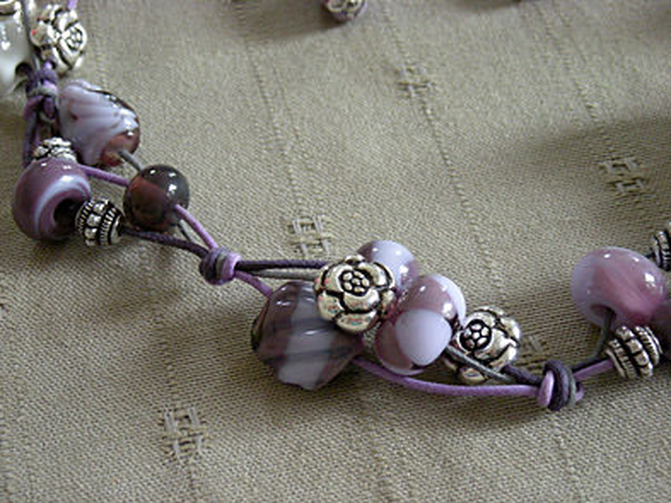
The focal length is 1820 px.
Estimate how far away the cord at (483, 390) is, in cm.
26.3
